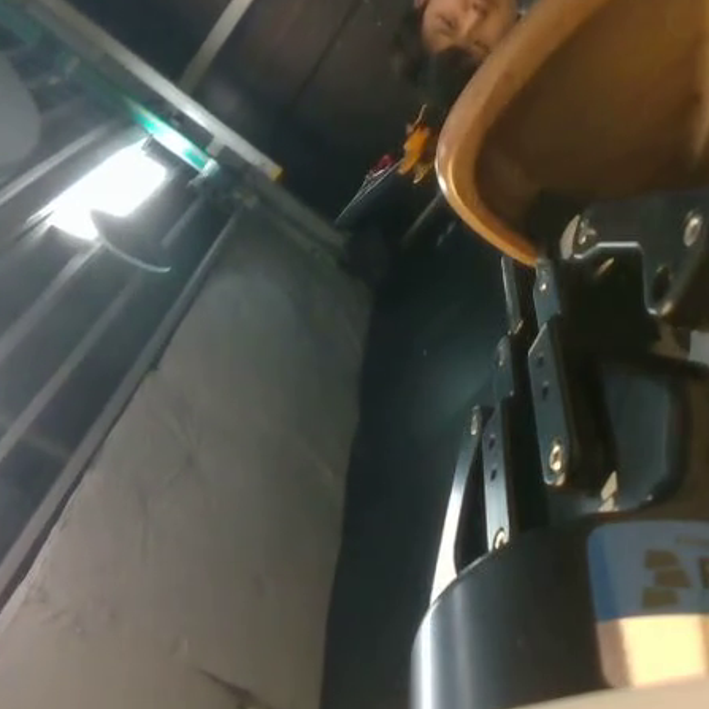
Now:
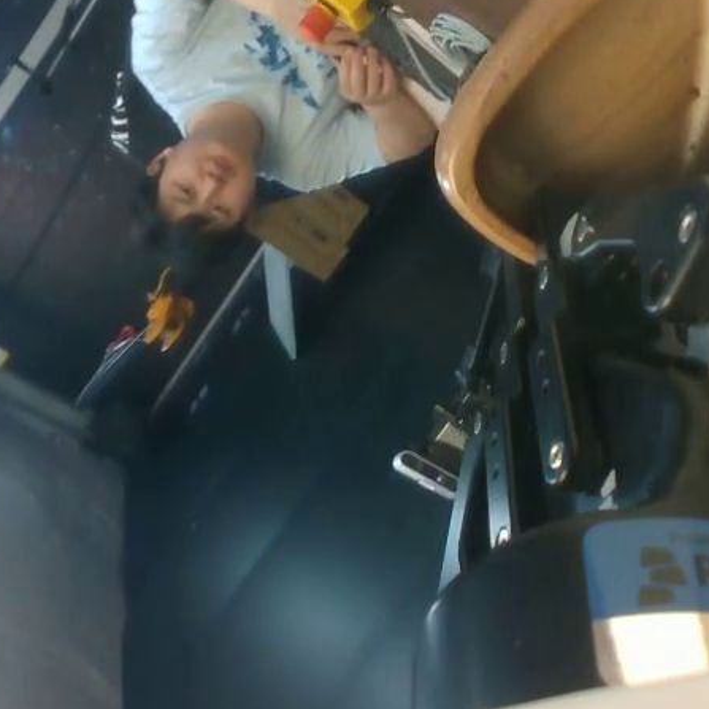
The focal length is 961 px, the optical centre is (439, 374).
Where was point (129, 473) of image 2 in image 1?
[375, 295]
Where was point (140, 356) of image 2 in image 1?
[394, 186]
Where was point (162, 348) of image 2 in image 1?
[414, 180]
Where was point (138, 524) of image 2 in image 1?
[378, 343]
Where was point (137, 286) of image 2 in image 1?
[397, 116]
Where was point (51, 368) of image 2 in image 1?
[318, 187]
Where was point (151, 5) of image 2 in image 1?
out of view
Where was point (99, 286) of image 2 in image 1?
[368, 112]
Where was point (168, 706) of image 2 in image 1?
[382, 508]
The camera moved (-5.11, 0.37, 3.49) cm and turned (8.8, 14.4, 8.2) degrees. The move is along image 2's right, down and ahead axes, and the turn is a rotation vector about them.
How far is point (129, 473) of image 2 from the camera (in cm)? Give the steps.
In image 1: (375, 295)
Lens distortion: small
With the camera's turn undone = (375, 295) rotated by (-8.8, -14.4, -8.2) degrees = (123, 471)
Parallax in x = 123 − 129 = -6 px, too small to triangulate
Estimated depth ≈ 446.4 cm
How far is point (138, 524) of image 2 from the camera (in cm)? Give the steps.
In image 1: (378, 343)
Lens distortion: small
With the camera's turn undone = (378, 343) rotated by (-8.8, -14.4, -8.2) degrees = (132, 521)
Parallax in x = 132 − 138 = -6 px, too small to triangulate
Estimated depth ≈ 394.1 cm
